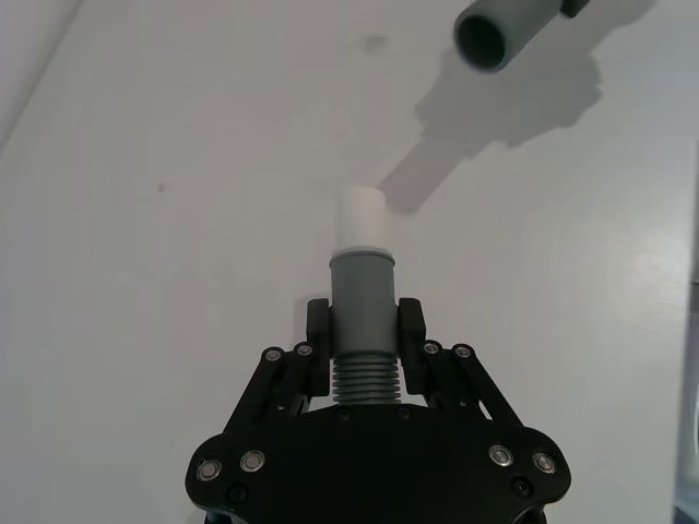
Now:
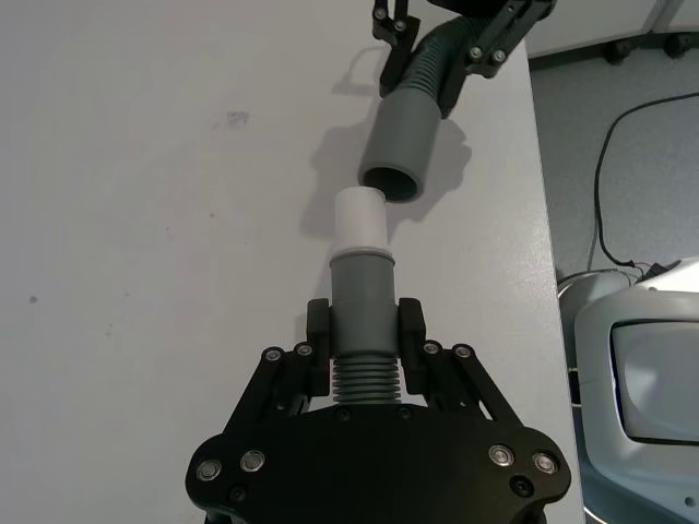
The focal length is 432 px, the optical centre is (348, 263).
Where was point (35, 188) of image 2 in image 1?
[215, 74]
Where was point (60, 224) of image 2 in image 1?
[232, 110]
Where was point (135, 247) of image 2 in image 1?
[296, 145]
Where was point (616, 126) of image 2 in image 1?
out of view
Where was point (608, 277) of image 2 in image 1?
out of view
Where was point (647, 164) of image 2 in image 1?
out of view
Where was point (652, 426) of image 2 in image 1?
out of view
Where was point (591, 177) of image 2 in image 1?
out of view
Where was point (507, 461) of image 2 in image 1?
on the gripper
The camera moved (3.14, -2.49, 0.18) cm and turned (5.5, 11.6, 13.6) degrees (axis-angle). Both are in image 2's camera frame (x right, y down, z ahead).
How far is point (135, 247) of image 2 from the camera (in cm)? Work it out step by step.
In image 1: (296, 145)
Lens distortion: small
Corrected for the turn = (296, 145) rotated by (-5.5, -11.6, -13.6) degrees = (184, 210)
Shift in x = 184 - 135 = 49 px
Pixels from centre = 184 - 348 = -164 px
Depth = (focal length × move right - pixels from centre × move ahead) / shift = (432 × 3.14 - (-164) × 0.18) / 49 = (1356.48 - (-29.52)) / 49 = 1386 / 49 = 28.3 cm
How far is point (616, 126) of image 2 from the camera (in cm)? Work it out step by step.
In image 1: out of view, so can't triangulate
Depth by eye ≈ 105.6 cm
